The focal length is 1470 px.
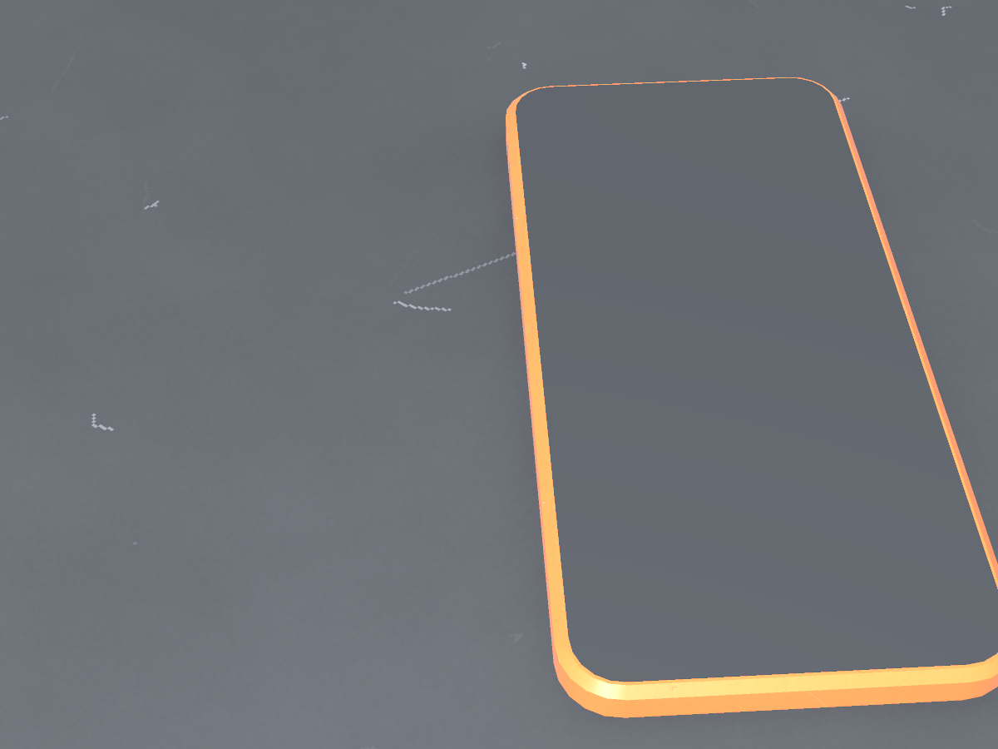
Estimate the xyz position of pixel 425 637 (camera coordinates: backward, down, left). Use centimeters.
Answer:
(-22.1, 4.0, 1.1)

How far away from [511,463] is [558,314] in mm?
29

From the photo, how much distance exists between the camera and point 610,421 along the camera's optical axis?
0.784 ft

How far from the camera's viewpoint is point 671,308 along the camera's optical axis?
256mm

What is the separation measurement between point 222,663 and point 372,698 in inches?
0.92

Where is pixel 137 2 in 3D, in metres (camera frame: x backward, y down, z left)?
(-0.333, -0.084, 0.082)

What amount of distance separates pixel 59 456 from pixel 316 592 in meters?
0.053

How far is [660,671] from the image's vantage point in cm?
20.8

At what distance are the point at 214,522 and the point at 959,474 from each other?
11.9cm

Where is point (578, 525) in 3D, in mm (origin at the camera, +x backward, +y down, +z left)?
(-225, 23, -12)

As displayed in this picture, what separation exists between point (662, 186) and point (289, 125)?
8.0 centimetres

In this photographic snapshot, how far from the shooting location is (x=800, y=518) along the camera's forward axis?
0.741 ft

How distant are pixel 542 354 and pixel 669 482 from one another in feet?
0.110

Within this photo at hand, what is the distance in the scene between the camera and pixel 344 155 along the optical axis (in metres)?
0.297

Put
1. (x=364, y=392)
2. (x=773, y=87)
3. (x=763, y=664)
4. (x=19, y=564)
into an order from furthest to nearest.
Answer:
(x=773, y=87)
(x=364, y=392)
(x=19, y=564)
(x=763, y=664)

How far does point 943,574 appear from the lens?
0.718 ft

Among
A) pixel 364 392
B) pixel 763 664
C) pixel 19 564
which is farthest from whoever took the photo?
pixel 364 392

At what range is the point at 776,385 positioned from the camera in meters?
0.244

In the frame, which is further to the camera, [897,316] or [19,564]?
[897,316]

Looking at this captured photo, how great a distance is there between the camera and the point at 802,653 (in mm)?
210

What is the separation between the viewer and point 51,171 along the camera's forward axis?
294mm

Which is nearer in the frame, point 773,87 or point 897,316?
point 897,316
